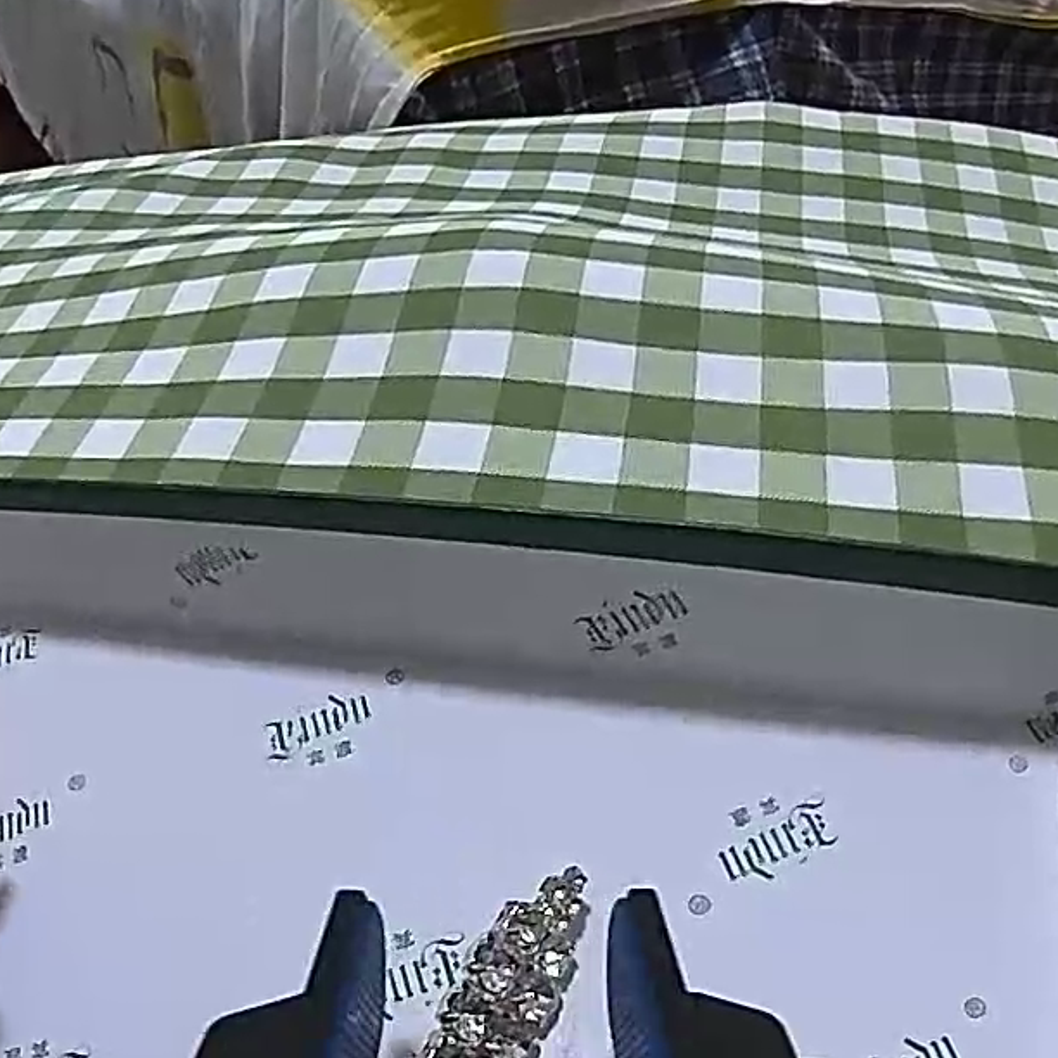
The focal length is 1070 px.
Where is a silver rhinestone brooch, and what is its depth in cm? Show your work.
Location: (498, 1017)
Endpoints: (447, 985), (547, 1039)
Apparent size = √((547 - 447)² + (1039 - 985)²) = 114 px
Actual size ≈ 1.6 cm
Distance from the camera = focal length · actual size / apparent size = 1070 · 1.6 / 114 = 15.0 cm
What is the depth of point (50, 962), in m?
0.154
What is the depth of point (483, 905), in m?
0.155
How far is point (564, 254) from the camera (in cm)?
25.1
